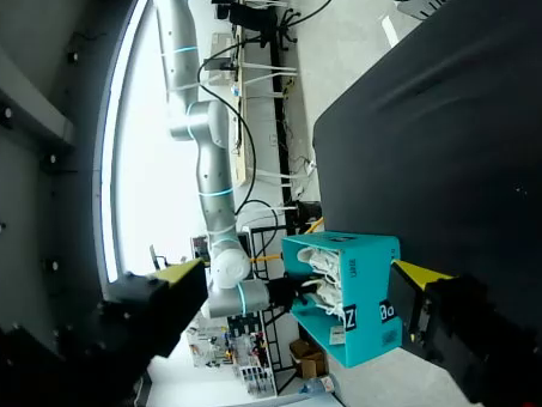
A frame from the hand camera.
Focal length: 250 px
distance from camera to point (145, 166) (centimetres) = 303.6
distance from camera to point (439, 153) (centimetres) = 36.9
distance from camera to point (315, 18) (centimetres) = 218.6
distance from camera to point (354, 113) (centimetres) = 62.2
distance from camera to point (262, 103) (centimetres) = 362.3
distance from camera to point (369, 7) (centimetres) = 134.4
